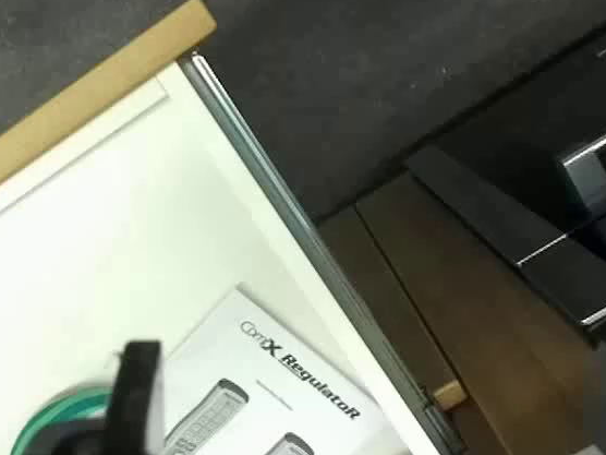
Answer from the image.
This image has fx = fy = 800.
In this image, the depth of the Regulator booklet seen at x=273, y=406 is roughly 0.56 metres.
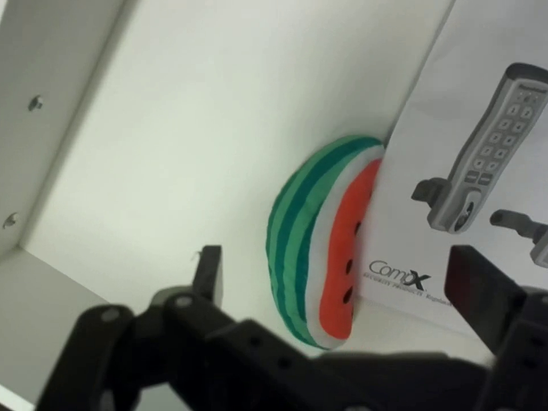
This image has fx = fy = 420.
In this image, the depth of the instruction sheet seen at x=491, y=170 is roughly 0.23 metres.
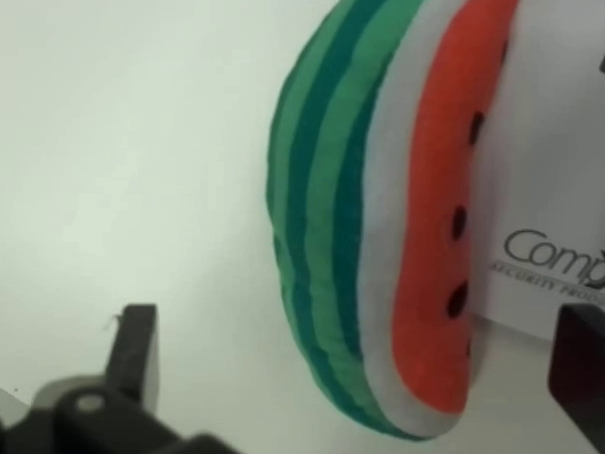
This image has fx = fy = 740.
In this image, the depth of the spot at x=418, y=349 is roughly 0.18 metres.
